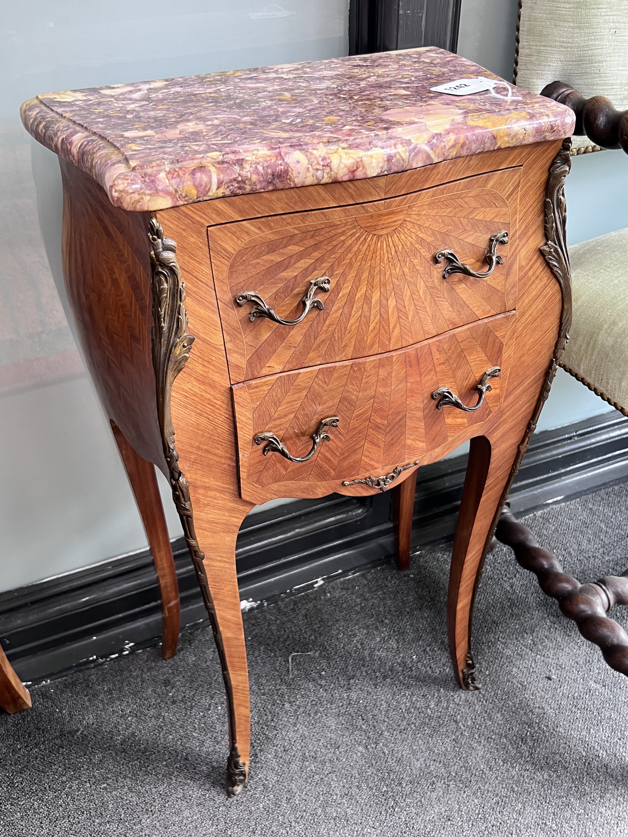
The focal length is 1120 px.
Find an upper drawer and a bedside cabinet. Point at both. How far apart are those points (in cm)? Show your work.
Upper drawer: pixel (361, 274), depth ≈ 99.7 cm
Bedside cabinet: pixel (314, 299), depth ≈ 98.5 cm
Offset across the image ≈ 4.8 cm
Depth offset = 99.7 - 98.5 = 1.2 cm
Straight-line distance = sqrt(offset across the image^2 + depth offset^2) = sqrt(4.8^2 + 1.2^2) = 4.9 cm
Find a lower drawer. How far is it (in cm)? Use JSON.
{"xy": [365, 412], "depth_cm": 106.3}
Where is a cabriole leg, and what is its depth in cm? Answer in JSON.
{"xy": [224, 618], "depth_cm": 116.7}
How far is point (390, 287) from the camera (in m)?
1.011
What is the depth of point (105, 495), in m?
1.458
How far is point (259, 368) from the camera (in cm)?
100.5
